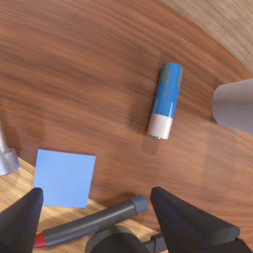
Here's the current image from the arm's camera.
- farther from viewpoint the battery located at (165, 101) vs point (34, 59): The battery located at (165, 101)
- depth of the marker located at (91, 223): 0.179 m
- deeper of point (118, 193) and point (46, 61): Point (118, 193)
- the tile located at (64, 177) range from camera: 0.177 m
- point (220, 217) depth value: 0.288 m
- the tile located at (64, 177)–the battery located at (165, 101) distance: 0.112 m
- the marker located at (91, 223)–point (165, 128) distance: 0.108 m
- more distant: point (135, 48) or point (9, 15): Point (135, 48)
